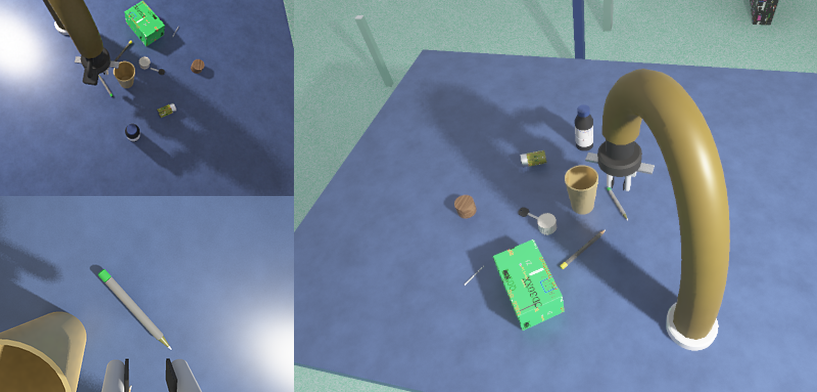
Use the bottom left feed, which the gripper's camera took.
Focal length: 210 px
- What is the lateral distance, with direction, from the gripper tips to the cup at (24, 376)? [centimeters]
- 9.7 cm to the left, more or less.
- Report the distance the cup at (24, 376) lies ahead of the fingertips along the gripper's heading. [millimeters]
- The cup at (24, 376) is 39 mm ahead.
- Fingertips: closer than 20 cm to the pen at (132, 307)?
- yep
